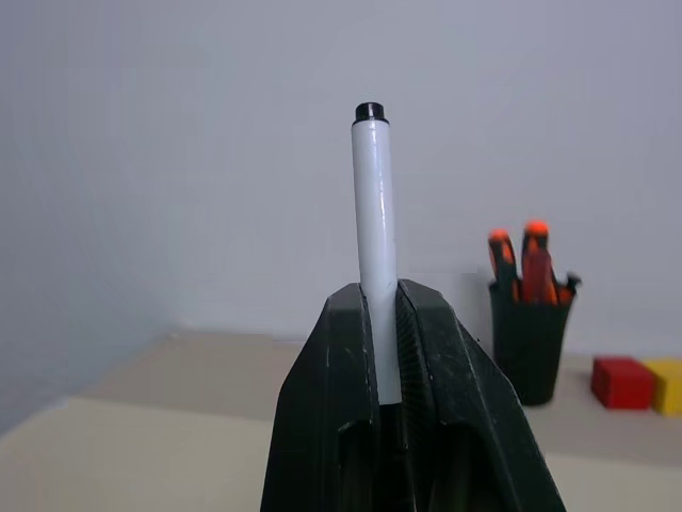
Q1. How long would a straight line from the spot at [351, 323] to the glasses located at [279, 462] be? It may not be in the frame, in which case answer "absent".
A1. absent

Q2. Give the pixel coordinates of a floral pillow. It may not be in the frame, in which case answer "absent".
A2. absent

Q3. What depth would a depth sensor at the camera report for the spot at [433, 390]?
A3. That's 60 mm.

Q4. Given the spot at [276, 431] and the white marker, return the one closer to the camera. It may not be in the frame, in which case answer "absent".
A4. The spot at [276, 431], by the look of it.

